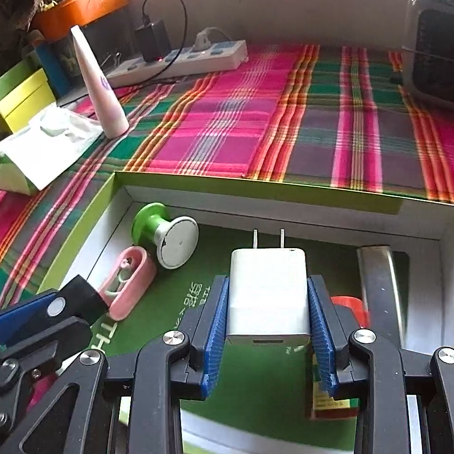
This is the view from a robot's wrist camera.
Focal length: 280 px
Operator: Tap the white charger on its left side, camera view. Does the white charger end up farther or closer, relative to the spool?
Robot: farther
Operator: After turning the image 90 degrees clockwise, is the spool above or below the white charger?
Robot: above
